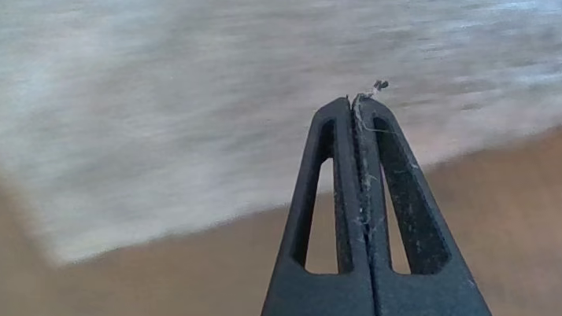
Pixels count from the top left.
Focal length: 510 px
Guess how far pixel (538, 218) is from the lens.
The depth is 15.1cm.

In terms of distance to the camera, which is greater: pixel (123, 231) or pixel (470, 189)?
pixel (123, 231)

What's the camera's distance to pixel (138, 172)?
23.9cm, roughly.

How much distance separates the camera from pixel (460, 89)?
I'd say 14.0cm.

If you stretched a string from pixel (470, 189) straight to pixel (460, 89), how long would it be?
I get 3.6cm.

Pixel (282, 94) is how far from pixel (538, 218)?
approx 9.1cm

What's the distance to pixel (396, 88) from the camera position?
I'd say 15.0cm.

